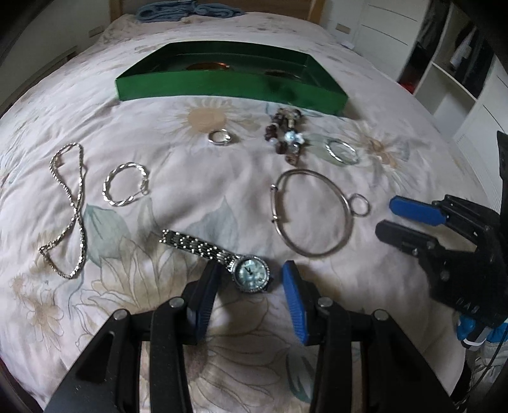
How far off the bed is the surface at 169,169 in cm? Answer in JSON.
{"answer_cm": 0.0}
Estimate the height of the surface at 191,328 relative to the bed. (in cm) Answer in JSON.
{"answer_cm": 3.1}
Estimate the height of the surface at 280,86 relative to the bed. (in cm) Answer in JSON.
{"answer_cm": 2.0}
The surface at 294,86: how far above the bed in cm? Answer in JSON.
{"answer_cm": 2.4}
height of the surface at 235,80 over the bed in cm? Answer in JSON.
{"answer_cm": 2.0}
